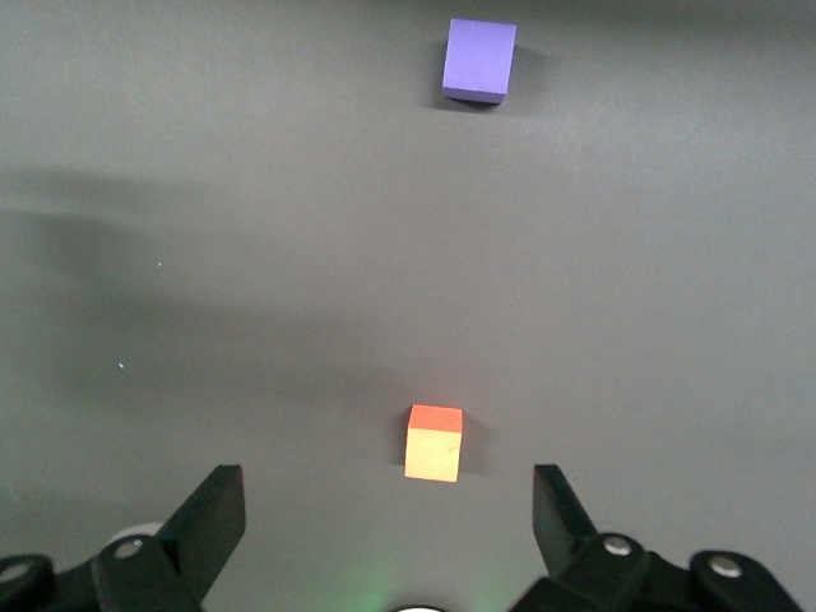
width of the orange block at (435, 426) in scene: 2.4 inches
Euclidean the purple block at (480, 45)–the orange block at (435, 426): 15.5 inches
